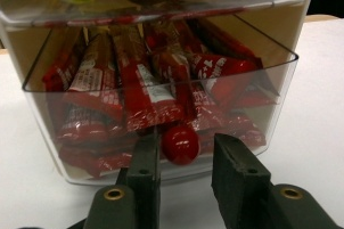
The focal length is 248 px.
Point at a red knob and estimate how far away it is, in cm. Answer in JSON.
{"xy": [180, 142], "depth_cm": 9.0}
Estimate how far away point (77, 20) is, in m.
0.086
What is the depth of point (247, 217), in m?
0.077
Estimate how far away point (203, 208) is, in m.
0.148
